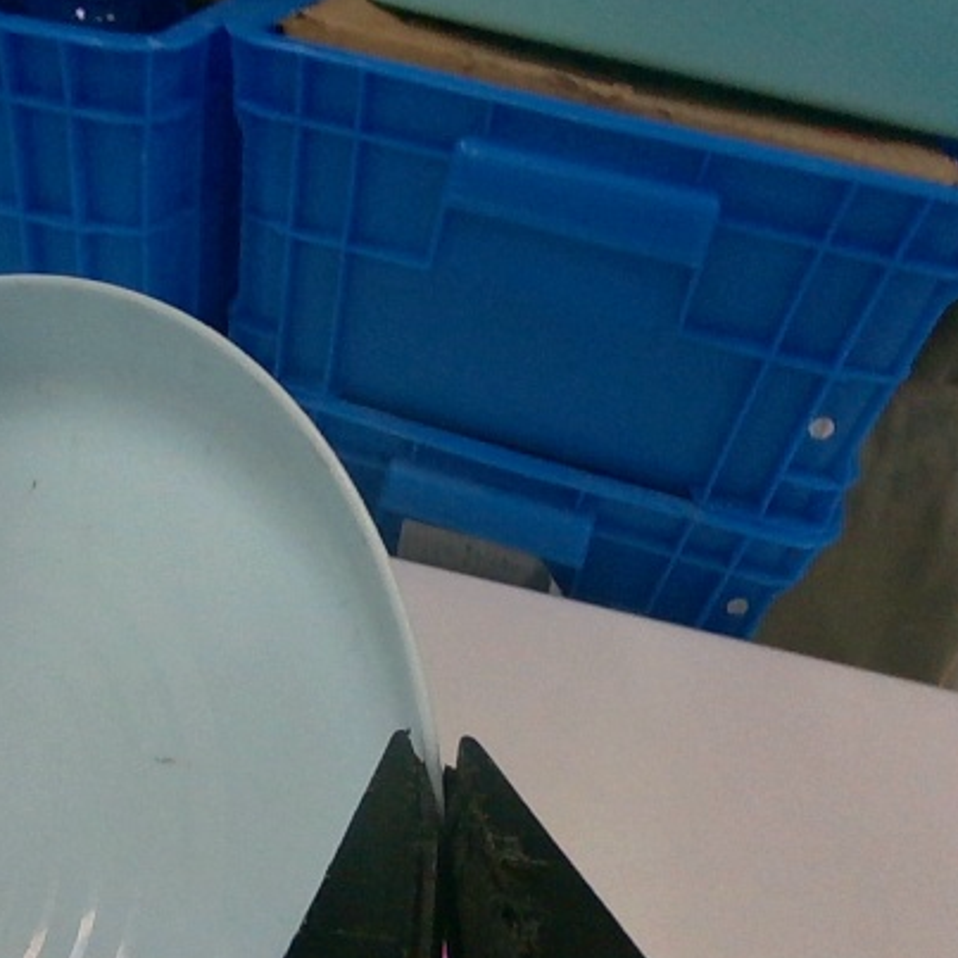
Measured across, the blue bin at pixel <685, 312> comes to 0.158 m.
Judging from the image, the blue bin at pixel <685, 312> is about 0.290 m long.
Looking through the camera, the blue bin at pixel <685, 312> is about 0.392 m away.
